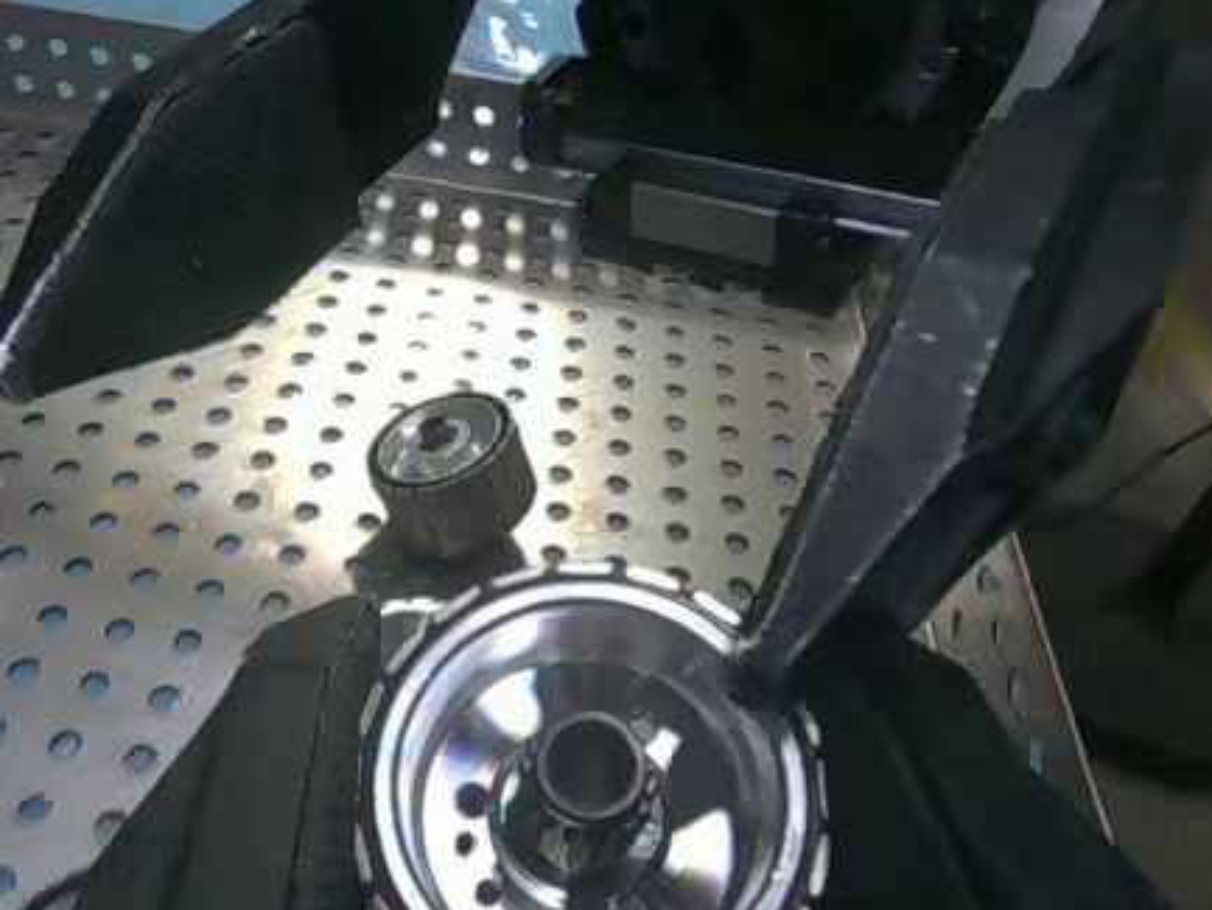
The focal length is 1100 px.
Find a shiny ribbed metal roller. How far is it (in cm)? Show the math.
Position in the image: (452, 469)
Opposite edges: (424, 405), (483, 550)
Apparent size = √((483 - 424)² + (550 - 405)²) = 157 px
Real size ≈ 3.8 cm
Distance from the camera = focal length × real size / apparent size = 1100 × 3.8 / 157 = 26.6 cm
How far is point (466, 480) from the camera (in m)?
0.239
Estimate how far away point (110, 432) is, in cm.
27.4
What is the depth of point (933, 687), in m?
0.080
